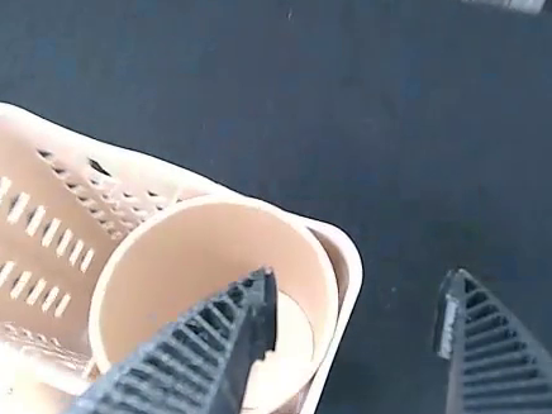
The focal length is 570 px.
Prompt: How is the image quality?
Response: Soft and grainy, with some overexposed areas.

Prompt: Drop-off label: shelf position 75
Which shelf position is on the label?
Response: The label says shelf position 75.

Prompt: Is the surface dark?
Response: Yes, the surface is dark.

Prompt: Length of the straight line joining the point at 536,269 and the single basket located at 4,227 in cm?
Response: Approx. 27.3 centimetres

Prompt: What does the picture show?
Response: A pale pink plastic basket with a round cup-like container in it sits on a dark surface, with ridged gripper fingers in the foreground.

